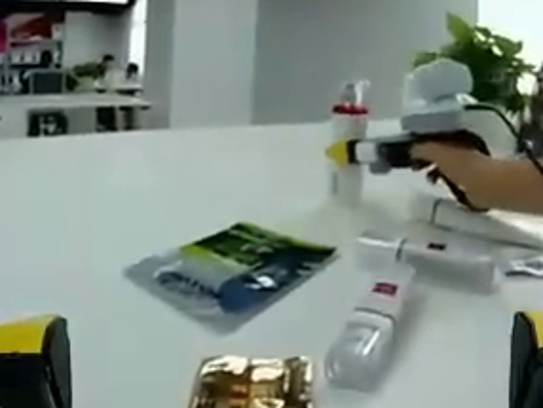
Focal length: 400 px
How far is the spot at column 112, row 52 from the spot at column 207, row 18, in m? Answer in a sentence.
From the spot at column 112, row 52 to the spot at column 207, row 18 it is 2.89 m.
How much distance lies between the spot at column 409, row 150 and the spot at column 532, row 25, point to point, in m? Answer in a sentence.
As the crow flies, the spot at column 409, row 150 to the spot at column 532, row 25 is 2.24 m.
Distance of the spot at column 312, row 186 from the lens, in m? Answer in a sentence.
Along the camera's viewing axis, the spot at column 312, row 186 is 0.60 m out.
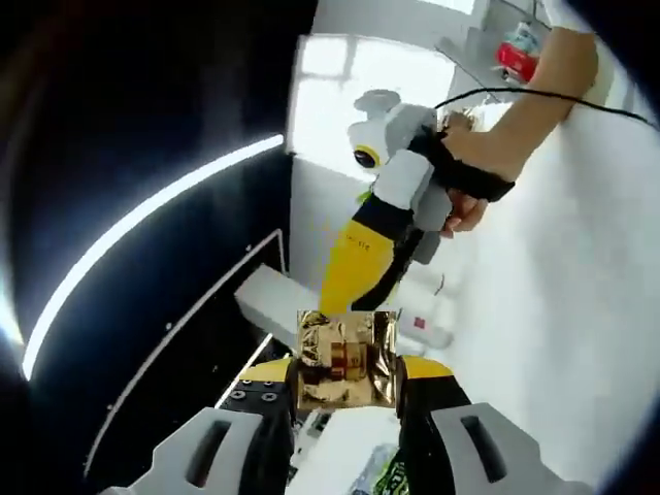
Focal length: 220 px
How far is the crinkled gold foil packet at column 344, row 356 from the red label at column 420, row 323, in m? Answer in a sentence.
From the crinkled gold foil packet at column 344, row 356 to the red label at column 420, row 323 it is 0.21 m.
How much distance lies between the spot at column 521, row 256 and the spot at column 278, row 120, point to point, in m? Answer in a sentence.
As the crow flies, the spot at column 521, row 256 to the spot at column 278, row 120 is 2.88 m.
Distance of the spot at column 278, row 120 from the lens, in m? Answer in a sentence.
Along the camera's viewing axis, the spot at column 278, row 120 is 2.25 m out.
